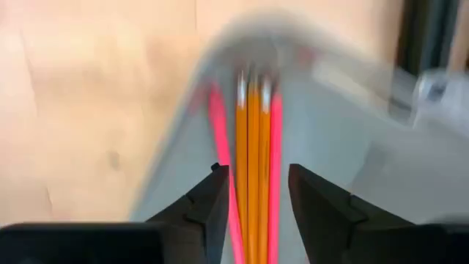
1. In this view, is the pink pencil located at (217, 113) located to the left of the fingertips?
Yes.
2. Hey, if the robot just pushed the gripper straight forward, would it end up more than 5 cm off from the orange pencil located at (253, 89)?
No.
